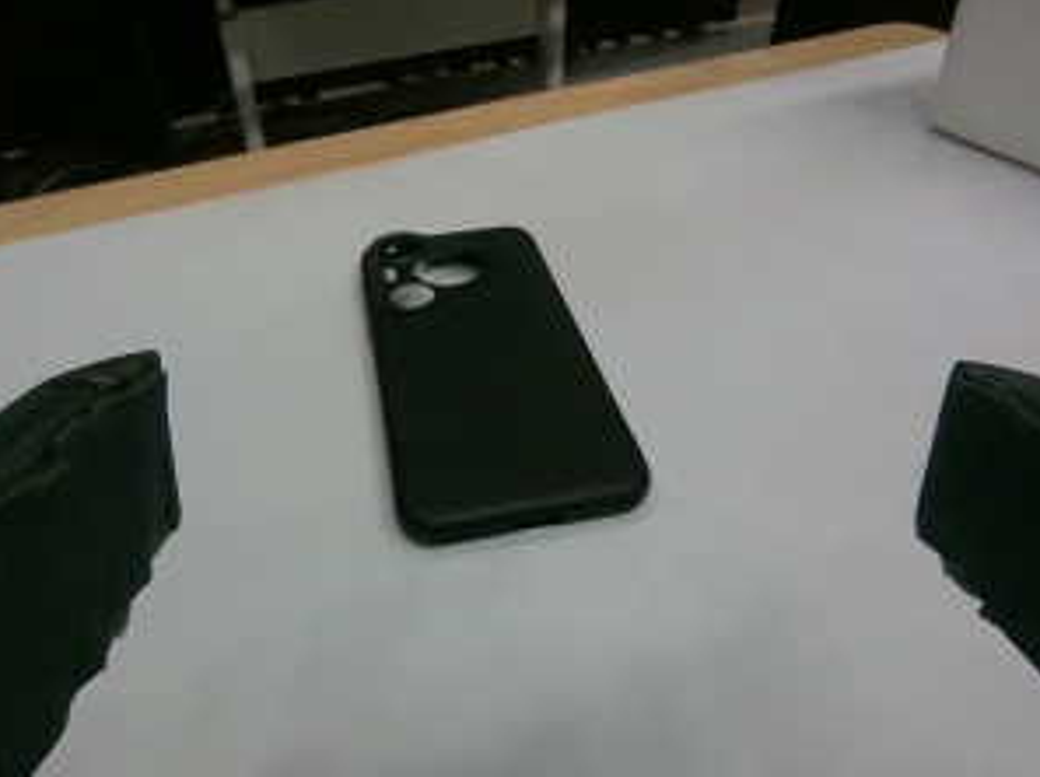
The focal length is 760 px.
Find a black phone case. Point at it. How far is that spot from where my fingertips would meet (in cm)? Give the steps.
Where the fingertips would meet: pixel (541, 408), depth ≈ 11.4 cm
Black phone case: pixel (516, 453), depth ≈ 23.6 cm
Forward = object depth − fingertip depth = 23.6 − 11.4 = 12.2 cm
Right of the fingertips ≈ 0.3 cm
Down from the fingertips ≈ 2.2 cm
Distance = √(forward² + right² + down²) = √(12.2² + 0.3² + 2.2²) = 12.4 cm
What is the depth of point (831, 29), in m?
1.397
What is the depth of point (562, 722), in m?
0.180
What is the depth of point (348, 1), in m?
1.649
